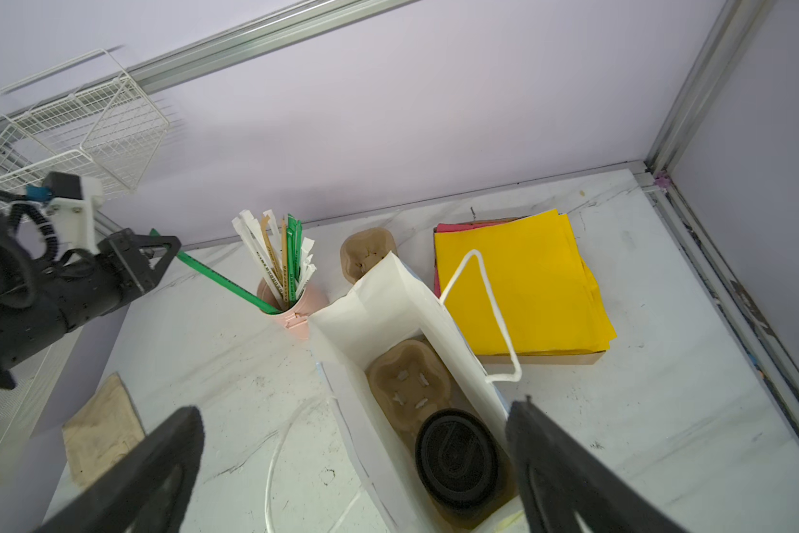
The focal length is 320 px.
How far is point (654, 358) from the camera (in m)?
0.43
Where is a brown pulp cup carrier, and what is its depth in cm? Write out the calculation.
Pixel: (366, 251)
Opposite edges: (341, 267), (391, 233)
Size in the image = √((391 − 341)² + (267 − 233)²) = 60 px
Actual size ≈ 11.0 cm
Distance = focal length × actual size / size in the image = 320 × 11.0 / 60 = 58.7 cm
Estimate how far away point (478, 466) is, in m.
0.34
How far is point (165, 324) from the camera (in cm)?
73.3
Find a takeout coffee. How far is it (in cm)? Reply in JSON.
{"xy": [459, 455], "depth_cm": 34.7}
